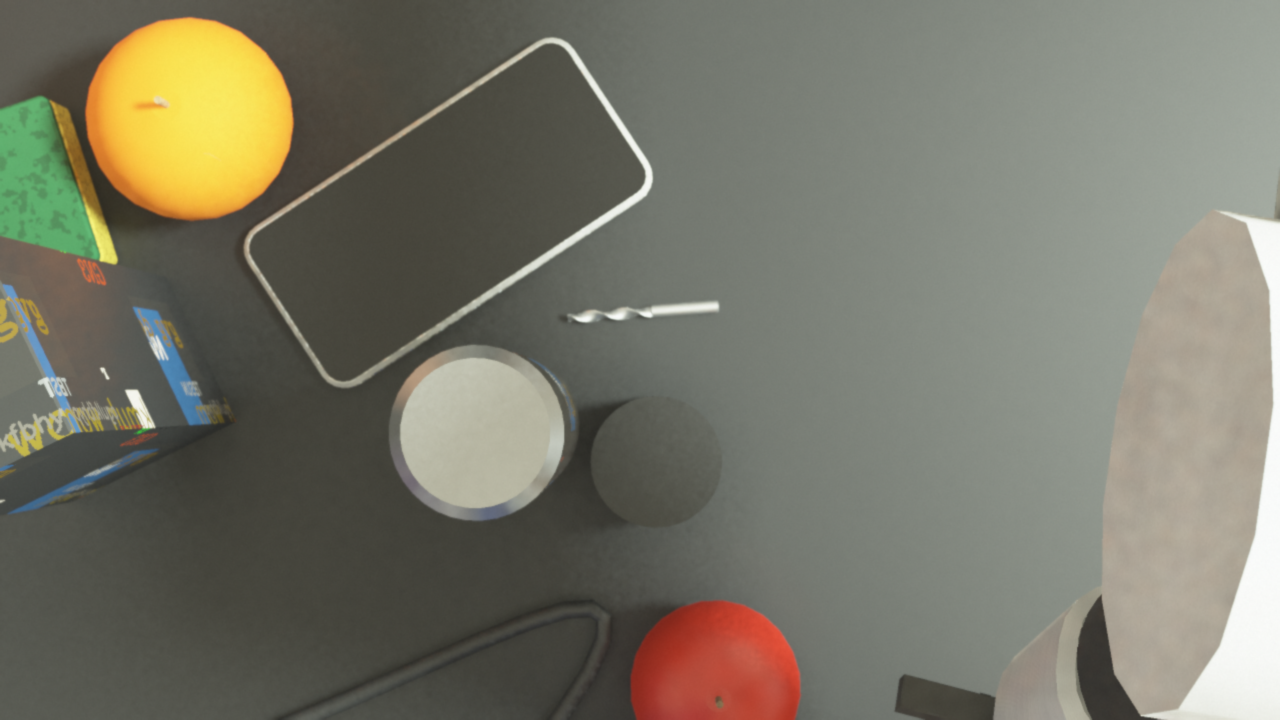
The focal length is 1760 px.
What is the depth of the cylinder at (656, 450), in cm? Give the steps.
Real span ~ 4.6 cm
Edges: (656, 396), (656, 527)
Span in the image = 527 - 396 = 131 px
Depth = focal length * real span / span in the image = 1760 * 4.6 / 131 = 61.8 cm
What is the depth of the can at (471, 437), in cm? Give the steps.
Real span ~ 5.5 cm
Edges: (415, 495), (544, 365)
Span in the image = sqrt((544 - 415)**2 + (495 - 365)**2) = 183 px
Depth = focal length * real span / span in the image = 1760 * 5.5 / 183 = 52.9 cm
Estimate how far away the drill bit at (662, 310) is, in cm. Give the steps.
Real span ~ 5.6 cm
Edges: (568, 317), (718, 306)
Span in the image = sqrt((718 - 568)**2 + (317 - 306)**2) = 150 px
Depth = focal length * real span / span in the image = 1760 * 5.6 / 150 = 65.7 cm
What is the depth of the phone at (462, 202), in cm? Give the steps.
Real span ~ 14.5 cm
Edges: (285, 319), (610, 106)
Span in the image = sqrt((610 - 285)**2 + (319 - 106)**2) = 389 px
Depth = focal length * real span / span in the image = 1760 * 14.5 / 389 = 65.6 cm
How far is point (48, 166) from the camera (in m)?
0.637
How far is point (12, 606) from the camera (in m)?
0.660
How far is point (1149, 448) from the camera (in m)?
0.366
